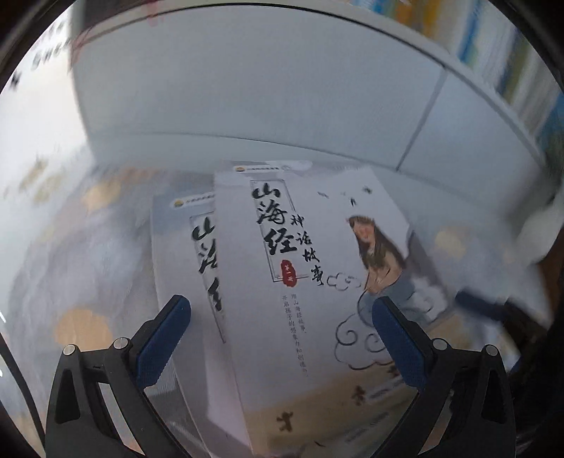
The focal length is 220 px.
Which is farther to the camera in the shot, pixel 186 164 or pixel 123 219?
pixel 186 164

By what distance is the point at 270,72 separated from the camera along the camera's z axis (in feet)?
0.714

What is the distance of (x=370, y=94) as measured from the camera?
21.8 cm

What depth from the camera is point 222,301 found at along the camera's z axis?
0.474ft

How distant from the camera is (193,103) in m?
0.253

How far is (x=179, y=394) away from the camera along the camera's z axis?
10.3 centimetres

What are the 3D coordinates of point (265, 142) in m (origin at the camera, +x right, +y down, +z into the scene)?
(-0.020, -0.134, 0.296)

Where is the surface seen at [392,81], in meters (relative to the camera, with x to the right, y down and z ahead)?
(0.144, -0.194, 0.196)

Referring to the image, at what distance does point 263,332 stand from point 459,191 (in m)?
0.406

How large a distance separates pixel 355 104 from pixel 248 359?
298mm

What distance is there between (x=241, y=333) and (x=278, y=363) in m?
0.032

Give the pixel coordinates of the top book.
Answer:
[310, 282]

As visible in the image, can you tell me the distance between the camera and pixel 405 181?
0.280m

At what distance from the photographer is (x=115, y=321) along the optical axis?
125mm

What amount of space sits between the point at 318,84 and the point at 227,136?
151 mm

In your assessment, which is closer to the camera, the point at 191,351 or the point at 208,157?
the point at 191,351

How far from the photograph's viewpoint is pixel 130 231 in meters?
0.180

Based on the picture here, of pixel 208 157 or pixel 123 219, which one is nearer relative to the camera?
pixel 123 219
